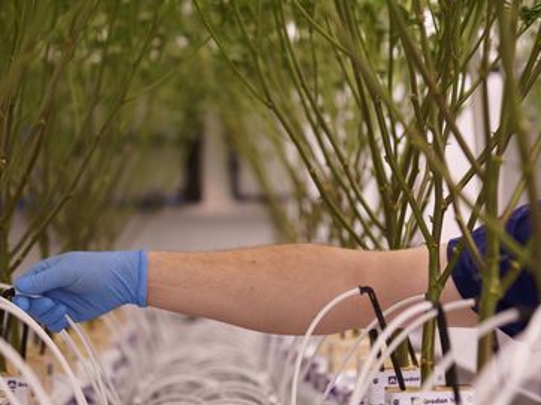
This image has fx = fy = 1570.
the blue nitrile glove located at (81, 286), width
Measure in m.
approx. 0.082 metres
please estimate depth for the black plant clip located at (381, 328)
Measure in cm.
approx. 164.3 centimetres
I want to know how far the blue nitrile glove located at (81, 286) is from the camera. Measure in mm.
approx. 1864 millimetres
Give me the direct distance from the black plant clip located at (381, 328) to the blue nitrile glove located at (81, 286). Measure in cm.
approx. 40.1 centimetres
